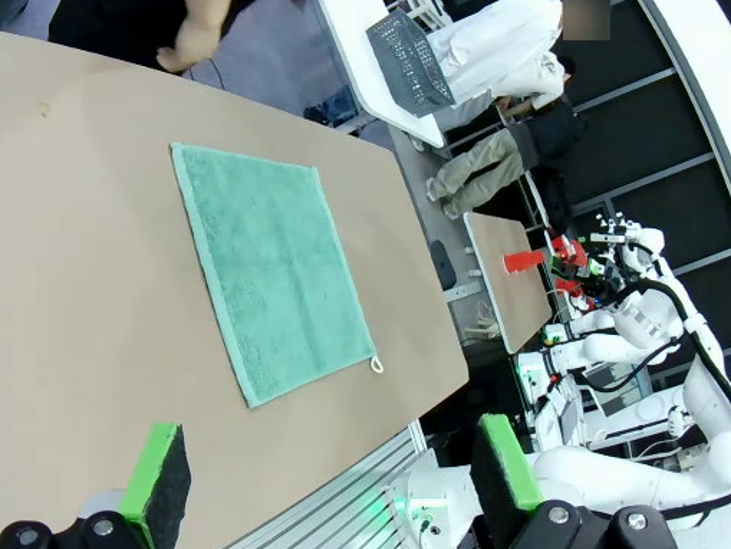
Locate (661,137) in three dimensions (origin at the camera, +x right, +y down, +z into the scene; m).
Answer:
(2.739, -1.268, 4.174)

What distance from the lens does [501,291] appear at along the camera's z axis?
2.164 meters

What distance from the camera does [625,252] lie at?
104.0 cm

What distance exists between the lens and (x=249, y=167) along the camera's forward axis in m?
0.740

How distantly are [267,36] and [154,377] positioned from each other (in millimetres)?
2746

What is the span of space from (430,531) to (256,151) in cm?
83.3

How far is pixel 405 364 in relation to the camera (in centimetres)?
95.7

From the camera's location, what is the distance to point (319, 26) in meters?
3.449

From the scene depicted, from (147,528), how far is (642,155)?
16.661ft

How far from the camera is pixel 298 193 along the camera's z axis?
834mm

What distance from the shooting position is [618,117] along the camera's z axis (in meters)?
4.352

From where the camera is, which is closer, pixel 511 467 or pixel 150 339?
pixel 511 467

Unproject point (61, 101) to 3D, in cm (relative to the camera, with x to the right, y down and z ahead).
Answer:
(-32.9, -19.2, 48.0)

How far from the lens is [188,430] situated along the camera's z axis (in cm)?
49.6

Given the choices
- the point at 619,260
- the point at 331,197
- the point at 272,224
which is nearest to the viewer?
the point at 272,224

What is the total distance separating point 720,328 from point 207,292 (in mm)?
4939

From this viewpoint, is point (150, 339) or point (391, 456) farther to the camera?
point (391, 456)

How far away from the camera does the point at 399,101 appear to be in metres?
1.487

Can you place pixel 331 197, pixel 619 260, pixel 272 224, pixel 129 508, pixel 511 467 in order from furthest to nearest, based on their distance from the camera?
pixel 619 260
pixel 331 197
pixel 272 224
pixel 511 467
pixel 129 508

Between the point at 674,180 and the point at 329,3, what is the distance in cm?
409.1

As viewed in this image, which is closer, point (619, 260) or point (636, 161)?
point (619, 260)

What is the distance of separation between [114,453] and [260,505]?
0.195 metres

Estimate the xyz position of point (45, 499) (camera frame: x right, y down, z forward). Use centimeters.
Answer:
(-25.8, 18.3, 34.0)
